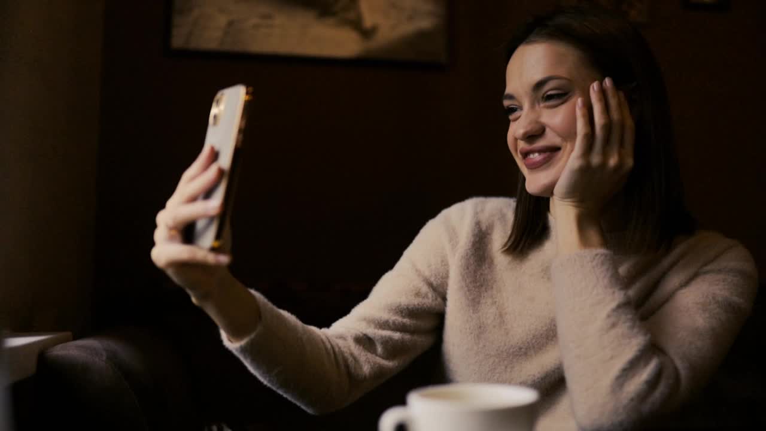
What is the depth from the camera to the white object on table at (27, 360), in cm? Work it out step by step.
Edges: (3, 340), (70, 340)
Real size across the view ≈ 10.3 cm
Apparent size = 70 - 3 = 67 px
Focal length ≈ 720 px
Depth = focal length · real size / apparent size = 720 · 10.3 / 67 = 110.7 cm
